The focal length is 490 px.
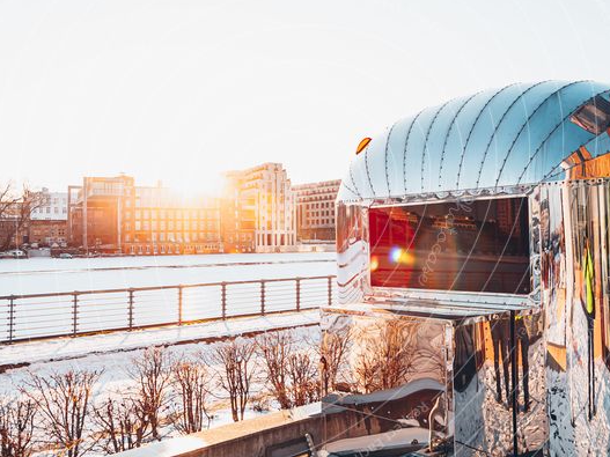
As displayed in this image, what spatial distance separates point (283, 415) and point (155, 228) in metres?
57.7

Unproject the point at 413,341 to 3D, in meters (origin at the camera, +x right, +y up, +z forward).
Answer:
(0.58, -0.61, 2.63)

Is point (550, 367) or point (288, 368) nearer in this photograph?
point (550, 367)

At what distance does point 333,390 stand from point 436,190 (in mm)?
1380

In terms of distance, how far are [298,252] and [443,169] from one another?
155ft

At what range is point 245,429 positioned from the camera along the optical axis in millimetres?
3134

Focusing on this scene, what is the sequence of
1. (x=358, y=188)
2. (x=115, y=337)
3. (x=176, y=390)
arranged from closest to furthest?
1. (x=358, y=188)
2. (x=176, y=390)
3. (x=115, y=337)

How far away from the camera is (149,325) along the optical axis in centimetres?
891

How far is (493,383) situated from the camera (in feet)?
7.89

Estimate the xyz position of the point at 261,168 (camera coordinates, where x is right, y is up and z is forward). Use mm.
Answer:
(-1738, 2349, 19212)

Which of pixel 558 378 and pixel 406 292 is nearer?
pixel 558 378

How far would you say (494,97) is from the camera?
2.64 m

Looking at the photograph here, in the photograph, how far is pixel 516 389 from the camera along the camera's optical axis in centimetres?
237

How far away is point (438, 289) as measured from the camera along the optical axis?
293cm

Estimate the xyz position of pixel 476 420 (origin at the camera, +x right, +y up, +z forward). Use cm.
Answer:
(85, -96, 245)

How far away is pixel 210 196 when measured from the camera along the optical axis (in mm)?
56811

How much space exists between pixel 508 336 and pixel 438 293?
1.84ft

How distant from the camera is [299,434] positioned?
129 inches

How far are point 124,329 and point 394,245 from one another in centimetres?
701

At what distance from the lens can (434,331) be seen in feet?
8.35

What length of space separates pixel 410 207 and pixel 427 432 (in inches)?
50.3

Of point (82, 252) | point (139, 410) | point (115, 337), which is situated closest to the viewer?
point (139, 410)

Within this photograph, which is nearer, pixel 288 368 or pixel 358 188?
pixel 358 188
